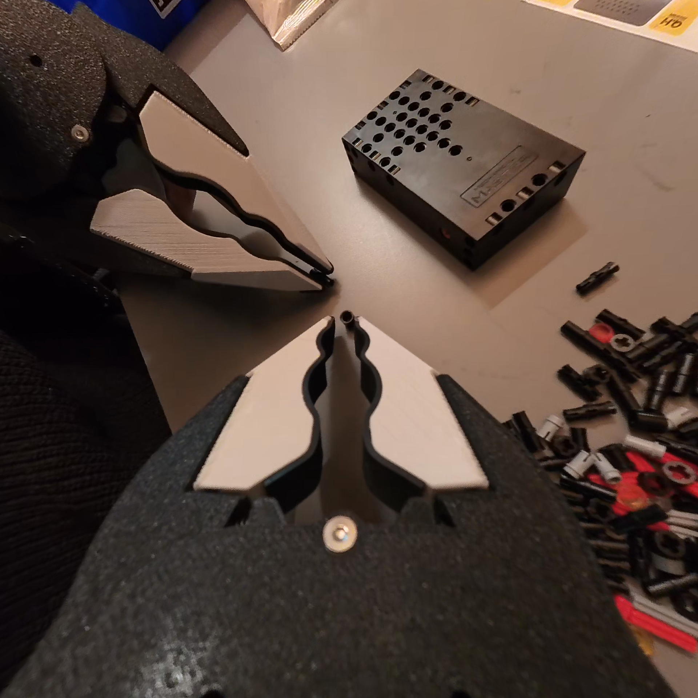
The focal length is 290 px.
Q: Which one is farther, camera-wise: point (568, 369) or point (421, 312)? Answer in a sentence.
A: Point (421, 312) is more distant.
Q: Would you say point (298, 386) or point (499, 460) is farther from the camera? Tell me briefly.
A: point (298, 386)
Q: Which of these is closer to the viewer: point (549, 191) or point (479, 456)? Tell me briefly.
A: Point (479, 456), it seems.
Q: If you stretched a string from point (421, 312) straight to point (549, 191), how long would it be? A rough figure will do. Tell me briefly.
A: 7 centimeters
Q: What is the distance between point (568, 369) and point (499, 460), measured point to point? A rough figure will do. Answer in a sentence.
A: That's roughly 7 centimeters.
Q: Depth estimate for point (25, 586), please. A rough figure will do. Tell me briefly.
A: Close to 13 centimeters.
Q: how far apart point (25, 586) and point (479, 456)
A rough figure will do. Tell me briefly.
A: Around 20 centimeters.
